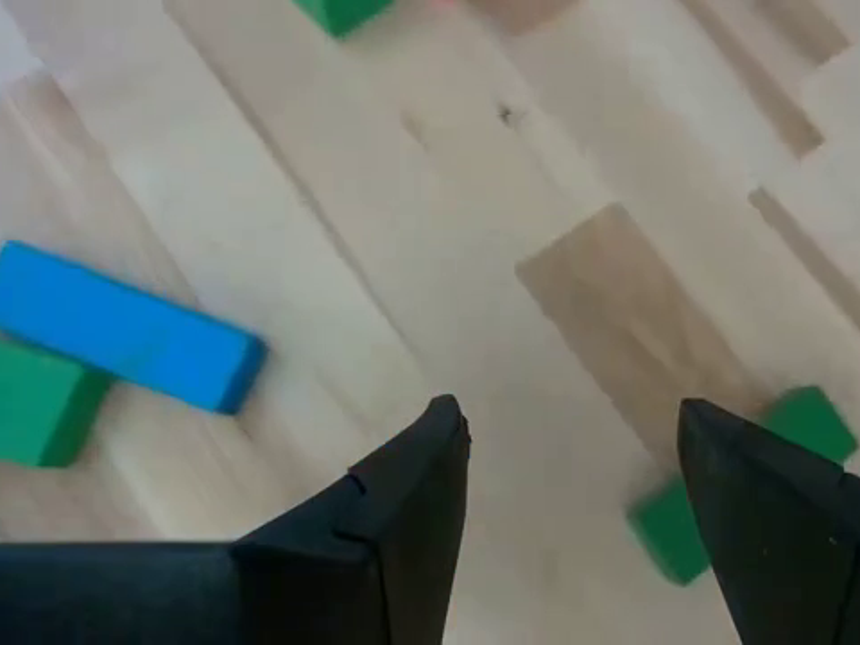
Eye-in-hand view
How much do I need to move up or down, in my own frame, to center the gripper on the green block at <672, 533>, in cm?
Approximately 5.8 centimeters down.
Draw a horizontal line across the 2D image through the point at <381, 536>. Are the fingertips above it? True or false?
True.
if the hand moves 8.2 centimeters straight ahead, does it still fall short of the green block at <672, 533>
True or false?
False.
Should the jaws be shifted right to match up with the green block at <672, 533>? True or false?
True.
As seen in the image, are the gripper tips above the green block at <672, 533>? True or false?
True.
